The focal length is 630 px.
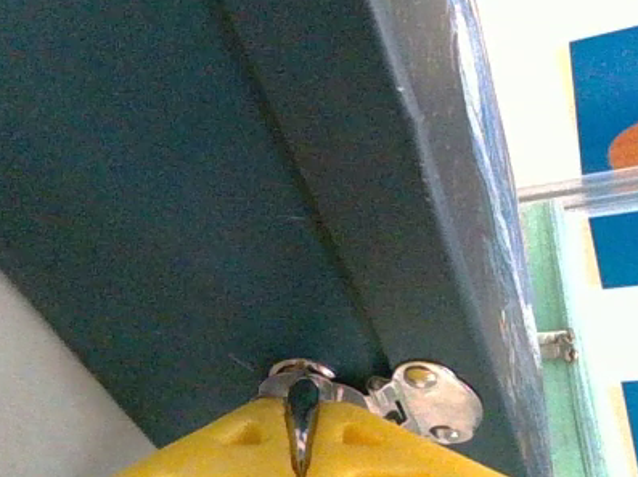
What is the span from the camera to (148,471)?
7.2 cm

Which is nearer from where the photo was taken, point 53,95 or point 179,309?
point 53,95

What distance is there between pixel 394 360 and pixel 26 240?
60 millimetres

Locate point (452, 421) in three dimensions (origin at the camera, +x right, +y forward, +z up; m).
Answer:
(0.022, 0.110, -0.031)

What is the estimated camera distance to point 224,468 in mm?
74

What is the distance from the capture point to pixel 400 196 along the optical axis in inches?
3.11

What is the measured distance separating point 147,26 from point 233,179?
22 millimetres

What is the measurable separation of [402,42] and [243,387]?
0.069m

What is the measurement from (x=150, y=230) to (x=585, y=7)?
0.576 meters

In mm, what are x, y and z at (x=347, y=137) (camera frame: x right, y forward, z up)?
(3, 74, 12)

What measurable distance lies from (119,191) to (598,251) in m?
0.803

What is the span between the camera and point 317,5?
0.063m

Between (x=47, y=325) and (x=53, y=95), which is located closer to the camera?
(x=53, y=95)

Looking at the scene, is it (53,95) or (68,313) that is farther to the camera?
(68,313)

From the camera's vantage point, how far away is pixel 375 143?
0.243 feet

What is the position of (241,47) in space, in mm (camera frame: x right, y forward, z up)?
(-8, 68, 21)

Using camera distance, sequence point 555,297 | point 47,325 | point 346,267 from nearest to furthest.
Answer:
point 346,267
point 47,325
point 555,297

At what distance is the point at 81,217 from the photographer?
8.9 cm

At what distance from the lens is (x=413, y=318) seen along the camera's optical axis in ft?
0.310

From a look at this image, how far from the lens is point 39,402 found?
107 mm

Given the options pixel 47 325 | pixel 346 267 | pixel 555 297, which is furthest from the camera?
pixel 555 297

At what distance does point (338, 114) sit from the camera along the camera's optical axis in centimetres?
7.2

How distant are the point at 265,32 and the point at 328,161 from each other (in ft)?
0.058
